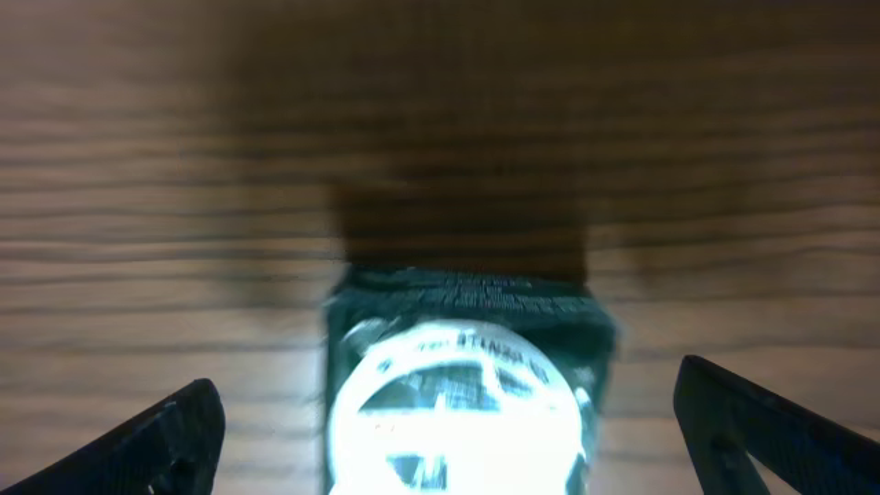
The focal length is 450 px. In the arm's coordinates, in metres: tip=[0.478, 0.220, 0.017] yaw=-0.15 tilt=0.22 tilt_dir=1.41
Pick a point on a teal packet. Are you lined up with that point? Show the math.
Teal packet: at (469, 352)
Where the gripper would land: (435, 406)
Error right in the picture ≈ 0.007 m
Error up in the picture ≈ 0.011 m
Picture right, in the arm's axes = (cos(yaw), sin(yaw)) = (cos(-0.15), sin(-0.15)) = (0.989, -0.149)
Picture up, in the arm's axes = (-sin(yaw), cos(yaw)) = (0.149, 0.989)
Move = error right × picture right + error up × picture up = 0.007 × (0.989, -0.149) + 0.011 × (0.149, 0.989) = (0.009, 0.010) m
Goal = tip + move = (0.478, 0.220) + (0.009, 0.010) = (0.487, 0.230) m
Length of the move = √(0.009² + 0.010²) = 0.013 m
Lined up (within 0.02 m)? 0.013 < 0.02, so yes
